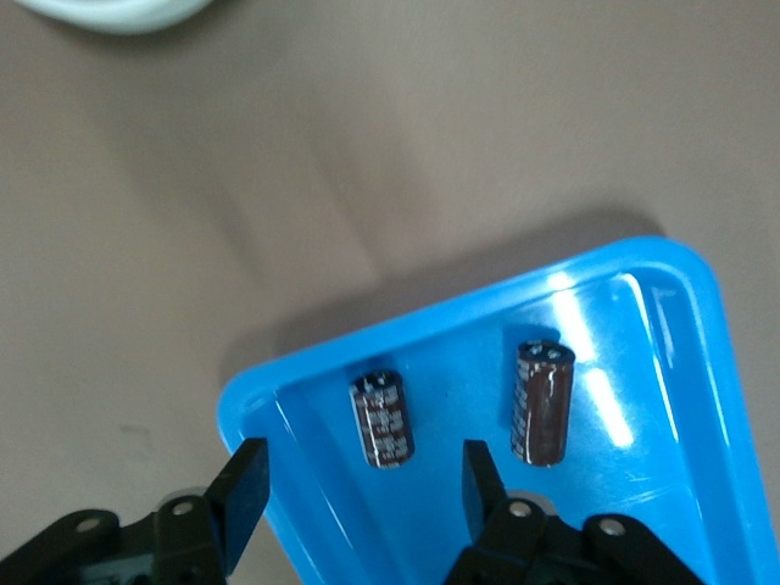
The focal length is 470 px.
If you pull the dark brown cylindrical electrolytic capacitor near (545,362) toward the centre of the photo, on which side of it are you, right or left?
Left
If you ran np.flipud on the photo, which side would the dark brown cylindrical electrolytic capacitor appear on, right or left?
Right
